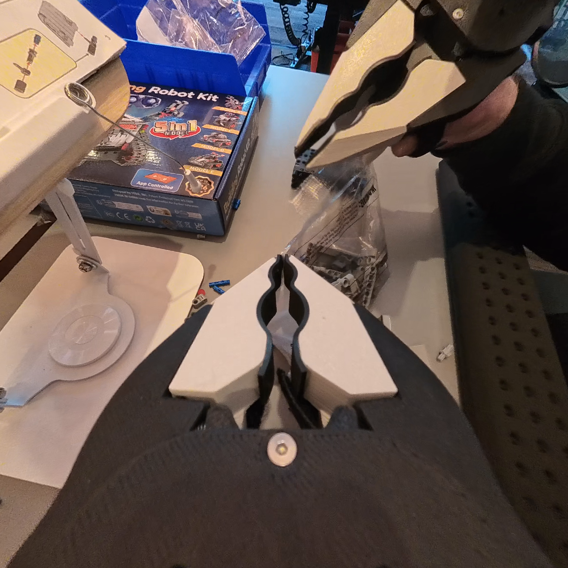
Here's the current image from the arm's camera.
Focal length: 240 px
Query: which is deeper point [296, 263] or point [110, 371]
Result: point [110, 371]
Query: does point [312, 88] sit closer to the lens than point [211, 60] does
Yes or no?
Result: no
Query: What is the distance between the camera and point [65, 169]?
Result: approximately 13.6 cm
Query: I want to know how far point [301, 504] is from the camera.
Result: approximately 4.2 cm
Query: Point [302, 206] is how far from the camera?
Result: approximately 16.2 cm
Query: How distant is point [302, 206] from point [301, 504]?
Result: approximately 15.1 cm
